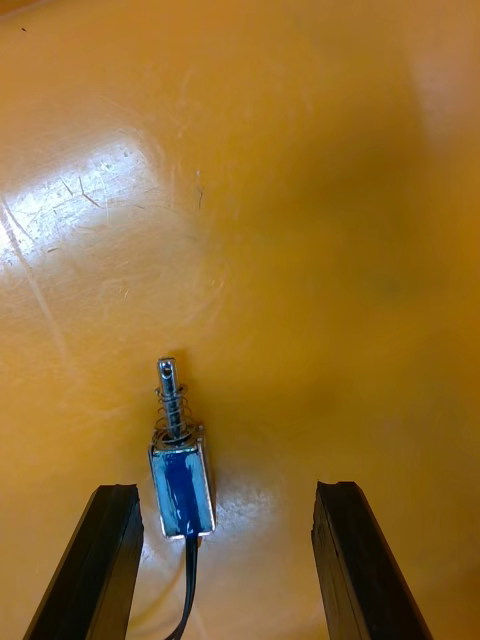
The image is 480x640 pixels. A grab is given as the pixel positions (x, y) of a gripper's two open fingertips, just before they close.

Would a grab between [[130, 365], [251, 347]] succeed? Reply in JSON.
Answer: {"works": false, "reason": "slips"}

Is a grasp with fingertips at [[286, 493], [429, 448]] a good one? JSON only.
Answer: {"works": false, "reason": "misses"}

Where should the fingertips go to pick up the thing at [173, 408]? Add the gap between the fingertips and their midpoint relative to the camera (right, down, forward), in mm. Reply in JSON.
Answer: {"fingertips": [[114, 452], [241, 433]], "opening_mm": 39, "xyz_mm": [-16, 41, 121]}

